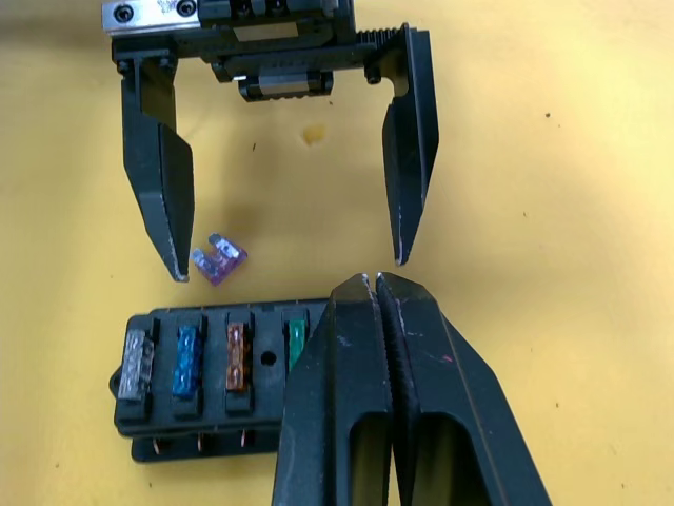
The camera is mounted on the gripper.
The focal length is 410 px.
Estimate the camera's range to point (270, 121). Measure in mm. 204 millimetres
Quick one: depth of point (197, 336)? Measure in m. 0.130 metres
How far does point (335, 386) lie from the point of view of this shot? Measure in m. 0.061 metres
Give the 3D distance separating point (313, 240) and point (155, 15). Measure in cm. 9.7 centimetres
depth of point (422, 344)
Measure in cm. 6.9 centimetres
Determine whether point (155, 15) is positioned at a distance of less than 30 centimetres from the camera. Yes
